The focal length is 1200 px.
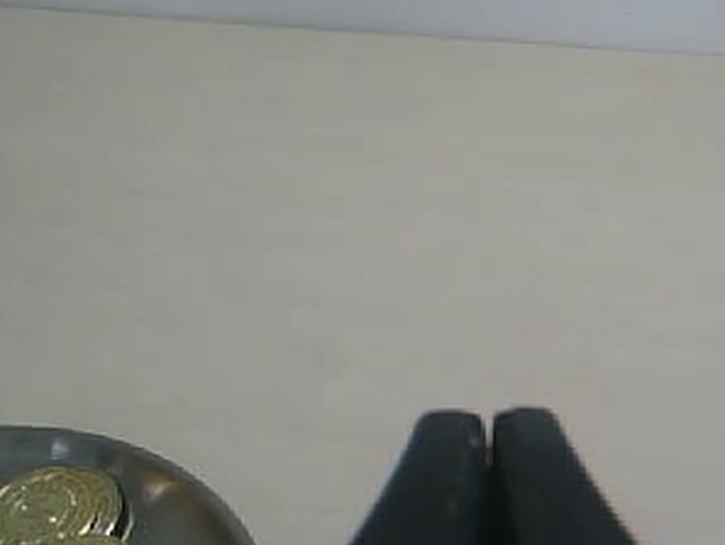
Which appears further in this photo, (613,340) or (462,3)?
(462,3)

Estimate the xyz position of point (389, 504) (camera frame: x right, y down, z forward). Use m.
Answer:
(0.002, 0.018, 0.097)

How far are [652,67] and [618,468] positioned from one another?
32.1 cm

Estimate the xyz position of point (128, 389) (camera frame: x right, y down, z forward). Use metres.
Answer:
(-0.082, 0.041, 0.445)

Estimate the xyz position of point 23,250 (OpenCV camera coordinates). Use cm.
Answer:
(-14.0, -1.0, 52.0)

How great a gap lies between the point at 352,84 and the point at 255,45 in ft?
0.248

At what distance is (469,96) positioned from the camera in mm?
633

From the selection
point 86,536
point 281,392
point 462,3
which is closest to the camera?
point 86,536

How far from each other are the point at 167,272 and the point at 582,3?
30.7 centimetres

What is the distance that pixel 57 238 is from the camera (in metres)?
0.528

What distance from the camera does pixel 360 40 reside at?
0.692 metres

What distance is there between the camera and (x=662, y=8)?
668mm

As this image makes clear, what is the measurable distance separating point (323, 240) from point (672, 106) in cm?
21.8

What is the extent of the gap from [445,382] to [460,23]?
1.030 feet

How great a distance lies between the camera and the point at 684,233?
20.46 inches

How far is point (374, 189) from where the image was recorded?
1.821ft

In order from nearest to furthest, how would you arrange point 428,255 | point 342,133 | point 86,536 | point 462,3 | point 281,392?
point 86,536
point 281,392
point 428,255
point 342,133
point 462,3

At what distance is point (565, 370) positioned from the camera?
44.6cm

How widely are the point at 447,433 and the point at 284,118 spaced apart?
516mm

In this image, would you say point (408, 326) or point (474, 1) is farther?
point (474, 1)

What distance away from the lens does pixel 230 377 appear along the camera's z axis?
448 millimetres

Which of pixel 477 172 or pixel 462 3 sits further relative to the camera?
pixel 462 3

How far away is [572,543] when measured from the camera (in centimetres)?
9.0
